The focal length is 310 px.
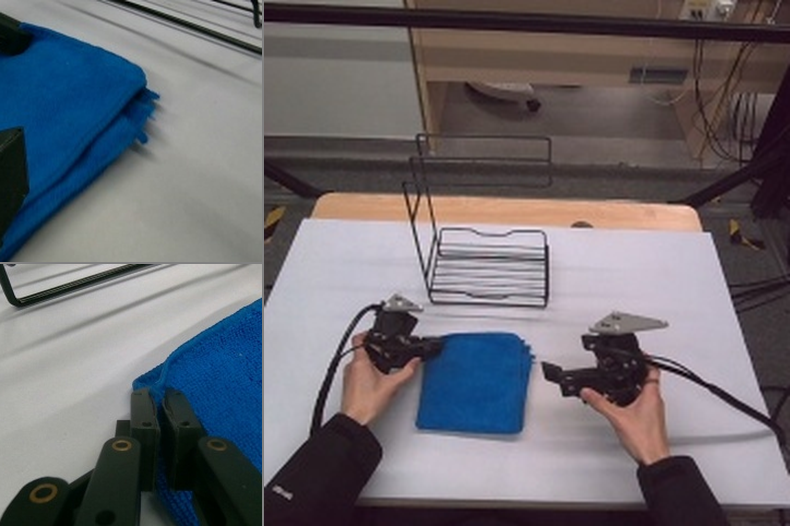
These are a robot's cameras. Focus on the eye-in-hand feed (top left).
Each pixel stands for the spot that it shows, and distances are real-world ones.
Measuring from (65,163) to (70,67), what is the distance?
80 mm

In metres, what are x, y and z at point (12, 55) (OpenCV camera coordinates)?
(-0.098, -0.062, 0.245)

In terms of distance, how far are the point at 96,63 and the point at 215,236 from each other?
0.134m

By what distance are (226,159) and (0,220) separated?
0.419ft

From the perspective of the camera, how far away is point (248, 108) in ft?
0.612

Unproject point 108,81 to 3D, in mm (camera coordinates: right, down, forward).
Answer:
(-15, -33, 201)

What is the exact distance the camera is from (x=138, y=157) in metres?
0.183

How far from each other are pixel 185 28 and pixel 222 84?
6.5 centimetres

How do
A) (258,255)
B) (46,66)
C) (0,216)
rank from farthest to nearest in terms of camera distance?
(46,66)
(258,255)
(0,216)

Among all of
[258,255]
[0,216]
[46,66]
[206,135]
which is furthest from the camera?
[46,66]

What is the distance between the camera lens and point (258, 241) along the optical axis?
0.477 feet

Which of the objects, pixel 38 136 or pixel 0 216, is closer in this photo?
pixel 0 216

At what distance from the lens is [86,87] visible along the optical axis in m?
0.205

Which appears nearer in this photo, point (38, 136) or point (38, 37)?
point (38, 136)

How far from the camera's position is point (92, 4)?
0.286 meters

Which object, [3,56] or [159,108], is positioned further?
[3,56]

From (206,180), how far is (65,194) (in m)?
0.077

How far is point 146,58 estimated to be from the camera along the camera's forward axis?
0.230 metres

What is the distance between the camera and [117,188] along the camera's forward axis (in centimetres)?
17.5

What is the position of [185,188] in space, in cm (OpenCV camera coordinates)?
(2.9, 3.1, 16.7)

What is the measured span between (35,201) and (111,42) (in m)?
0.144

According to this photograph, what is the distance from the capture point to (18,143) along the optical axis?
0.087 meters

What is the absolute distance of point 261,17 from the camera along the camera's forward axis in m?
0.228
